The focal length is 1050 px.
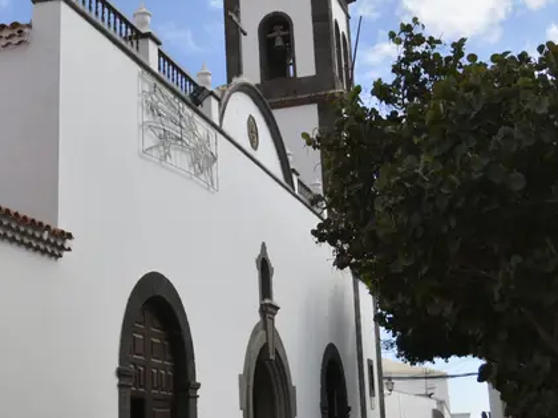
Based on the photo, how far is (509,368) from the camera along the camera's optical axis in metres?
9.19

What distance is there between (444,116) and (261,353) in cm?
1112

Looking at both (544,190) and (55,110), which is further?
(55,110)

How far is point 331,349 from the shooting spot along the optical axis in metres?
24.4

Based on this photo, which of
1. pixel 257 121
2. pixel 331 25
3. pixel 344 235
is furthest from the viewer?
pixel 331 25

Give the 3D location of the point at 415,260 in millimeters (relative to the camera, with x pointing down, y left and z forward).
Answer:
(423, -1121, 8992)

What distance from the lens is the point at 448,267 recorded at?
8.98 meters

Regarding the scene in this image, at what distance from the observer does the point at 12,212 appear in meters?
10.5

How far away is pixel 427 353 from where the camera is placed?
58.9 feet

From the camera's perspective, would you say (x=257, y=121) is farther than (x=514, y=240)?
Yes

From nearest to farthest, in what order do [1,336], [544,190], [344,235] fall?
[544,190], [1,336], [344,235]

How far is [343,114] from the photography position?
11.2 metres

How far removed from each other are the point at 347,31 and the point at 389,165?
18515mm

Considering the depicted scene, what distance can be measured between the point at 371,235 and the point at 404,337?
6.96 meters

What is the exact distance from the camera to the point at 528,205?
839cm

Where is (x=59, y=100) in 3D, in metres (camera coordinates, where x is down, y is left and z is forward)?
(-1.24, 2.50, 11.77)

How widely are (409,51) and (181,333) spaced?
5.43 m

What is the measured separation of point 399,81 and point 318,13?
529 inches

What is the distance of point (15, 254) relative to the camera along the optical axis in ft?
34.9

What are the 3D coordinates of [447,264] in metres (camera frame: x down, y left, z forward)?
(0.45, -1.38, 8.98)

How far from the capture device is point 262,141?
67.3 feet

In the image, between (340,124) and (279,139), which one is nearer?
(340,124)

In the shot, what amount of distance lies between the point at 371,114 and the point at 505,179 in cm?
323
